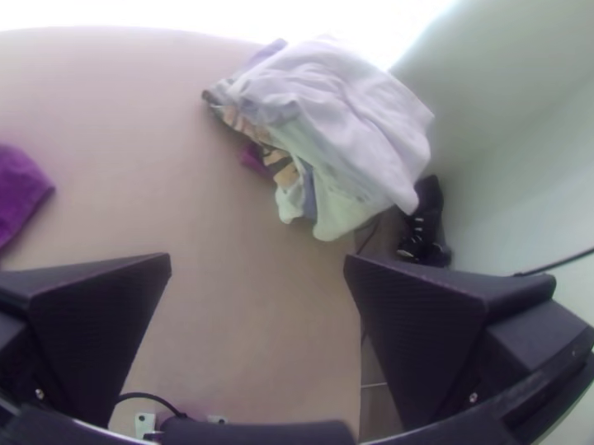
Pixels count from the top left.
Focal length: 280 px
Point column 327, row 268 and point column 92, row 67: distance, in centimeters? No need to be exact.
51
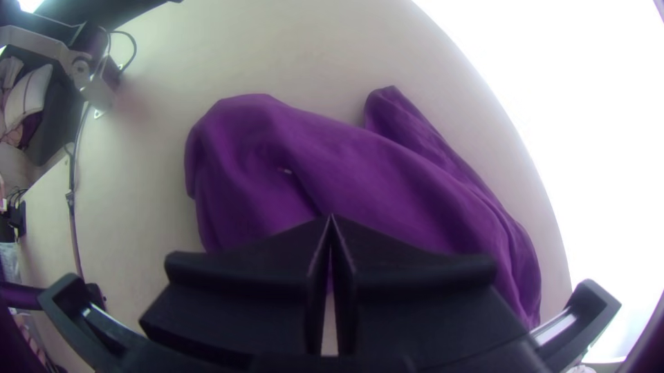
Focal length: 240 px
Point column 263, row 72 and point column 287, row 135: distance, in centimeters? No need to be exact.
18
